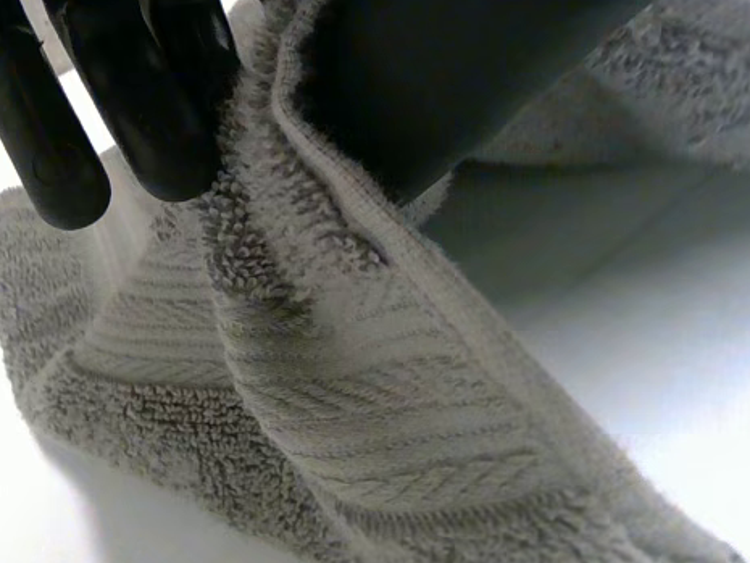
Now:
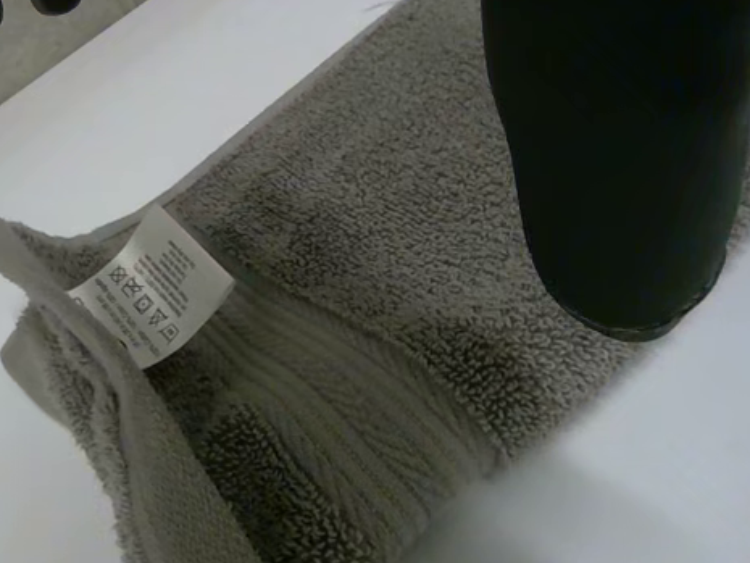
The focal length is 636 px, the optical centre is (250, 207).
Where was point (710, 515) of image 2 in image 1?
out of view
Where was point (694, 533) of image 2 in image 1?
out of view
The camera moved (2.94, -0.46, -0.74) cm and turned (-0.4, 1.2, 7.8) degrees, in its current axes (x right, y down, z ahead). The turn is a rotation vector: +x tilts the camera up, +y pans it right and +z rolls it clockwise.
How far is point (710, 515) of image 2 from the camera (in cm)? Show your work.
Match in image 1: out of view, so can't triangulate
Estimated depth ≈ 19.2 cm
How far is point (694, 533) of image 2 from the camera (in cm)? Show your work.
Match in image 1: out of view, so can't triangulate
Estimated depth ≈ 19.1 cm
